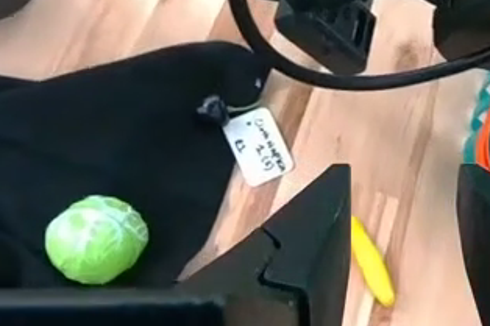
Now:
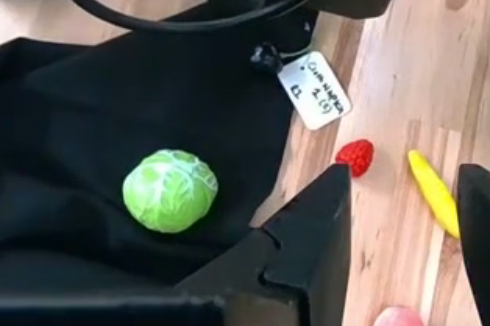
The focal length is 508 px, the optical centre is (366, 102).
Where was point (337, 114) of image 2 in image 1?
[279, 172]
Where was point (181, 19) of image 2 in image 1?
[130, 63]
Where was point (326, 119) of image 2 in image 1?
[267, 176]
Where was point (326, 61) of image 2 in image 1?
[273, 119]
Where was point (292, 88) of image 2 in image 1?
[236, 142]
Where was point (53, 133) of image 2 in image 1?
out of view
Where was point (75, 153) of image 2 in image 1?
out of view
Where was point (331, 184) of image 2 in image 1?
on the gripper
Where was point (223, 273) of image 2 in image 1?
on the gripper
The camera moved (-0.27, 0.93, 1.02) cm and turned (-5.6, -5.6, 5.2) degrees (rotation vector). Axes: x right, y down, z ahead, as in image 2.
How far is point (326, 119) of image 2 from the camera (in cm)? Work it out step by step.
In image 1: (267, 176)
Lens distortion: small
Corrected for the turn = (267, 176) rotated by (5.6, 5.6, -5.2) degrees = (323, 131)
Disparity in y = 131 - 119 = 12 px
Pixels from centre = 131 - 102 = 29 px
Depth = (focal length · move down - pixels from centre · move ahead) / disparity = (508 · 0.93 - 29 · 1.02) / 12 = (472.44 - 29.58) / 12 = 442.86 / 12 = 36.9 cm
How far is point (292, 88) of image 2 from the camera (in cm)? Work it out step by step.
In image 1: (236, 142)
Lens distortion: small
Corrected for the turn = (236, 142) rotated by (5.6, 5.6, -5.2) degrees = (290, 101)
Disparity in y = 101 - 88 = 13 px
Pixels from centre = 101 - 102 = -1 px
Depth = (focal length · move down - pixels from centre · move ahead) / disparity = (508 · 0.93 - (-1) · 1.02) / 13 = (472.44 - (-1.02)) / 13 = 473.46 / 13 = 36.4 cm
